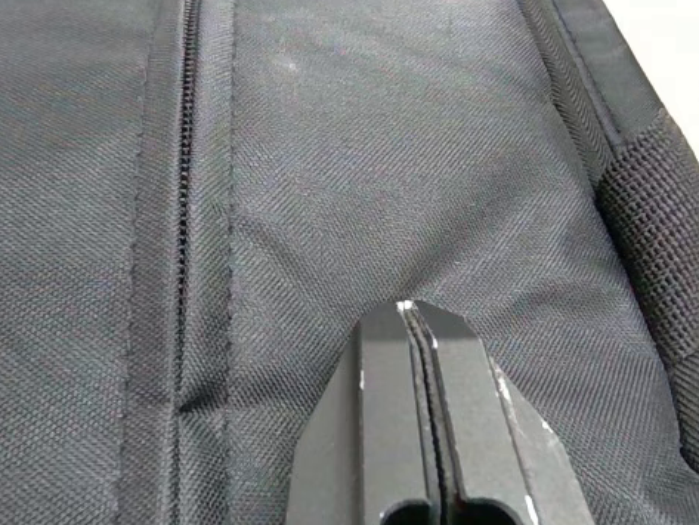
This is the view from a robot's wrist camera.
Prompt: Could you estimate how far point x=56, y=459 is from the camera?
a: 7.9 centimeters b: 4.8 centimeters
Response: a

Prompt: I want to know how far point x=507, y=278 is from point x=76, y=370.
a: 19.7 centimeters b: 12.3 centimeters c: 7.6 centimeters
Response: c

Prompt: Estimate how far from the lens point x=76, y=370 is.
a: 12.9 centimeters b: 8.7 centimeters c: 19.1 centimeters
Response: b

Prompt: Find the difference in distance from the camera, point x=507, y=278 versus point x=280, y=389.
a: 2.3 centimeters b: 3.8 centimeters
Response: a

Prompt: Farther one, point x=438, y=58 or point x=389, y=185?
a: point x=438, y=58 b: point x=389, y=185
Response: a

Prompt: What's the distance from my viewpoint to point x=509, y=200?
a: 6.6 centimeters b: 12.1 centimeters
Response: b

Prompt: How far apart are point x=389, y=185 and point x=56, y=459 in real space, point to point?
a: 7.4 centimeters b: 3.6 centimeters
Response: a

